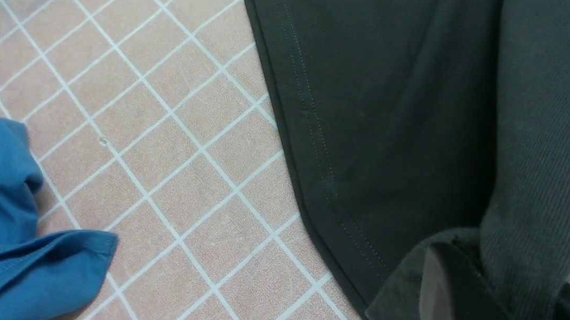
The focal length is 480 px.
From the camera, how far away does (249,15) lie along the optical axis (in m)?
0.365

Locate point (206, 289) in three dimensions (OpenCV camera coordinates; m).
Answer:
(-0.048, 0.080, 0.294)

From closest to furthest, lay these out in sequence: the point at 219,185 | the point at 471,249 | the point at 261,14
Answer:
the point at 471,249, the point at 219,185, the point at 261,14

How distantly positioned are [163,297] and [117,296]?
0.103 feet

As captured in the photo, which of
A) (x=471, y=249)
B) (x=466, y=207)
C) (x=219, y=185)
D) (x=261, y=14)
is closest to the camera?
(x=471, y=249)

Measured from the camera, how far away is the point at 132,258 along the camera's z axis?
311mm

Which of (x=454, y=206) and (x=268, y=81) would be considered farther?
(x=268, y=81)

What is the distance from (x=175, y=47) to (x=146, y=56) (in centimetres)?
2.4

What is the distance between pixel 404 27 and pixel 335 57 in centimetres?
5.1

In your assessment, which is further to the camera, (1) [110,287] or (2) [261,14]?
(2) [261,14]

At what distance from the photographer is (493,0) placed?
30.5 cm

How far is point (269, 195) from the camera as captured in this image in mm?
308

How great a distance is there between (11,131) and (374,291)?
262 mm

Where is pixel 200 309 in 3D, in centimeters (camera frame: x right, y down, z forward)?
(-5.1, 9.1, 29.0)

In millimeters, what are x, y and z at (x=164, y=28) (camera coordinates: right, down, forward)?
(-95, -105, 379)

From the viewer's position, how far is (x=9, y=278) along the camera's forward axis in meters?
0.266

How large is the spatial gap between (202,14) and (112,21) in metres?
0.078

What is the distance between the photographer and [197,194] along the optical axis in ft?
1.049

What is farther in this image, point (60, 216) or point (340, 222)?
point (60, 216)

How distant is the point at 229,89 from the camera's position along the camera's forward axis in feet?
1.132

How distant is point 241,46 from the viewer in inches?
14.06

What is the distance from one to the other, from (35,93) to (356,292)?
11.50 inches

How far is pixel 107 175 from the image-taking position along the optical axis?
339 mm
